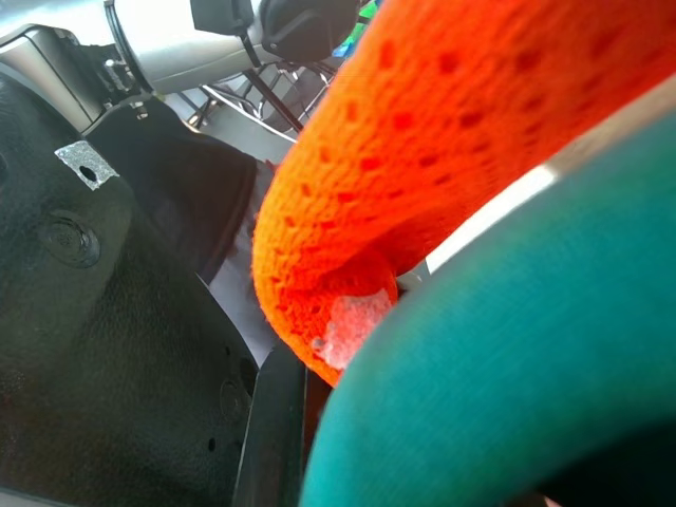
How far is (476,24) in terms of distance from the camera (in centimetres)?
5.4

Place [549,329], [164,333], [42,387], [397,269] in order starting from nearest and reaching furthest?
1. [549,329]
2. [397,269]
3. [42,387]
4. [164,333]

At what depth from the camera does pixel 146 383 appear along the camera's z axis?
0.570 feet

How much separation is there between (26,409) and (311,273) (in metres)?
0.12

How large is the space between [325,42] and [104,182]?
0.516 feet

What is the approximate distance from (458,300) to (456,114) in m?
0.03

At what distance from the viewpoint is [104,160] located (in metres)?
0.22

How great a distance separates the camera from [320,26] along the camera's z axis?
0.25 metres

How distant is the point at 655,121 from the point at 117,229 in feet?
0.67

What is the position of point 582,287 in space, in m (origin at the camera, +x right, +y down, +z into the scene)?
(0.030, 0.004, 0.051)

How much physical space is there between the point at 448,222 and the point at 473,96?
0.080 ft

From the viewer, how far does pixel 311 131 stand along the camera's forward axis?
2.40 inches

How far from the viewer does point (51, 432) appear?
0.14 meters

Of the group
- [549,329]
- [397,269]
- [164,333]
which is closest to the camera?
[549,329]

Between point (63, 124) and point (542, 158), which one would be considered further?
point (63, 124)

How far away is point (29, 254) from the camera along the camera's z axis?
0.15m

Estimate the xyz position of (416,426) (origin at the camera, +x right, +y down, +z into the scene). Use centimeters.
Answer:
(1.1, 2.3, 5.6)

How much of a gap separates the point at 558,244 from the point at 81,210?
0.631 feet

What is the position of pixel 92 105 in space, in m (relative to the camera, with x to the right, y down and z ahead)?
(-0.160, -0.099, 0.274)

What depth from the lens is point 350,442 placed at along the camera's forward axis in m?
0.06

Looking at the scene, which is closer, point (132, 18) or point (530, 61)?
point (530, 61)

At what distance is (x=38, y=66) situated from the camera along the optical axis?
0.24m
